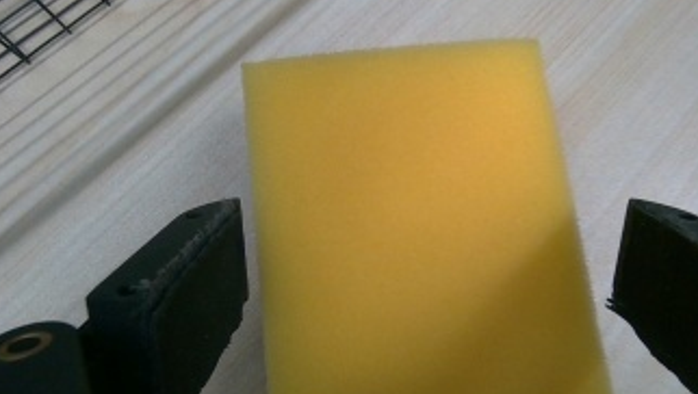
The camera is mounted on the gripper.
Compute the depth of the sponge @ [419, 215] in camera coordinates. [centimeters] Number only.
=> 9.9
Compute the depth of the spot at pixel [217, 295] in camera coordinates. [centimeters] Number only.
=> 8.3
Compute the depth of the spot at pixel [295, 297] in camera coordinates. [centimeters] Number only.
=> 9.7
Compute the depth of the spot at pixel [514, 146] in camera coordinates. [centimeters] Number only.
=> 10.2
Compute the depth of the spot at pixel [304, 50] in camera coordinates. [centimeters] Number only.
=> 14.2
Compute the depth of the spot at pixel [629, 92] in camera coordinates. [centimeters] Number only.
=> 14.1
